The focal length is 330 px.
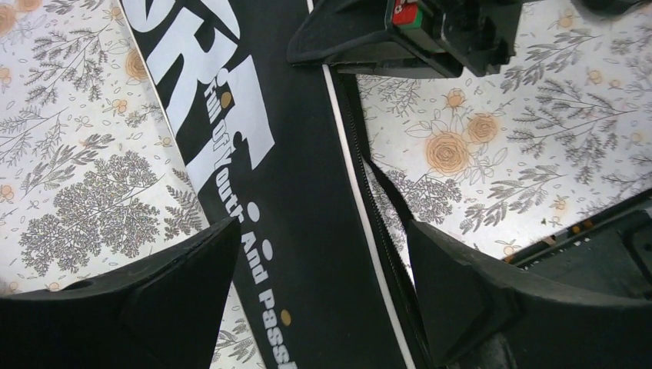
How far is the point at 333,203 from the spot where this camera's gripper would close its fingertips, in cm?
2.3

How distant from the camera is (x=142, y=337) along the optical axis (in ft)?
0.24

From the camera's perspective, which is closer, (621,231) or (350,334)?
(350,334)

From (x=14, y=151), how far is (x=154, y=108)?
0.15 m

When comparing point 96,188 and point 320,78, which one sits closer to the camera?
point 320,78

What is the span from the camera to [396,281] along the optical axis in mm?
154

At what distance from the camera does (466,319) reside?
0.09 m

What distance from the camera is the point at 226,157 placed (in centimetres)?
22.9

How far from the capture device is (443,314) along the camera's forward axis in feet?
0.34

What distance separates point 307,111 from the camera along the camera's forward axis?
176mm

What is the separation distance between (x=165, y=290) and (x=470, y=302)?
0.256 feet

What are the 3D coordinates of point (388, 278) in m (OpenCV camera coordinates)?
(0.029, 0.042, 0.155)

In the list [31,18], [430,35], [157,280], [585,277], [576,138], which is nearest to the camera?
[157,280]

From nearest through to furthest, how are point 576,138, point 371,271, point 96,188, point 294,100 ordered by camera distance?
1. point 371,271
2. point 294,100
3. point 576,138
4. point 96,188

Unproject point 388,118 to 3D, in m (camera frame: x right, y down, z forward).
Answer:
(0.059, -0.067, 0.320)

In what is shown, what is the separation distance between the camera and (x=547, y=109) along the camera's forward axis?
31.1 cm

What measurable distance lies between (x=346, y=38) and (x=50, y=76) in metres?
0.37

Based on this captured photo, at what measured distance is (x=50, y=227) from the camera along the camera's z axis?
32.6 cm

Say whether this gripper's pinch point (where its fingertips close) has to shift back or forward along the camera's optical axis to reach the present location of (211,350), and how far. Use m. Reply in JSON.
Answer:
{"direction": "back", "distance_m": 0.031}

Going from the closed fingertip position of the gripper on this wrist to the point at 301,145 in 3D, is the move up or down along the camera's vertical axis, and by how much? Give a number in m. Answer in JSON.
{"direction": "up", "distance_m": 0.042}

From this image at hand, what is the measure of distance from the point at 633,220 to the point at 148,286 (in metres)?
0.38

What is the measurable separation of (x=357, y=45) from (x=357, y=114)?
0.19m

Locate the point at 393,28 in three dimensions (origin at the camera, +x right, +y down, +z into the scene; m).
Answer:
(0.022, -0.055, 0.112)

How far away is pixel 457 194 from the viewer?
305 millimetres

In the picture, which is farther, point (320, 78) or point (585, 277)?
point (585, 277)

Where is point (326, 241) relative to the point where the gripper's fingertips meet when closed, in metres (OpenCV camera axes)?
(0.002, 0.010, 0.026)

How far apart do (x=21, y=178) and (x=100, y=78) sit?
0.426 ft
